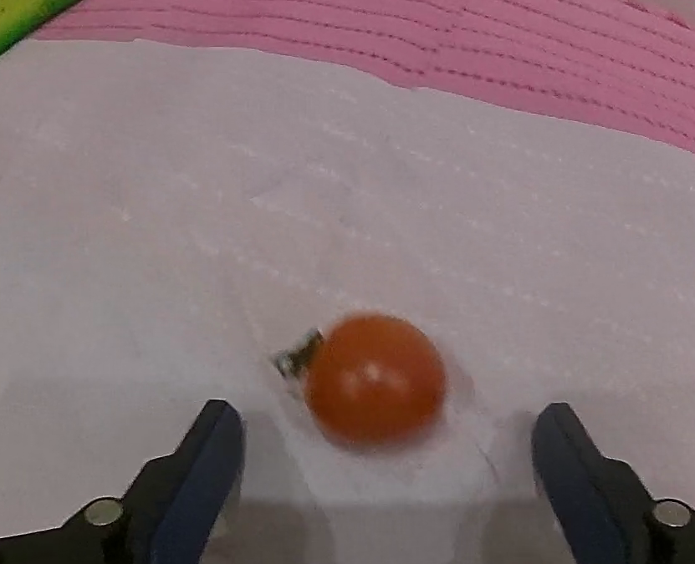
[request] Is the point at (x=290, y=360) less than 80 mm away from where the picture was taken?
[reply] No
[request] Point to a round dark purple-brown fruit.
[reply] This image doesn't seem to have a round dark purple-brown fruit in it.
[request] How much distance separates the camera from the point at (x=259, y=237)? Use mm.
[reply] Around 158 mm
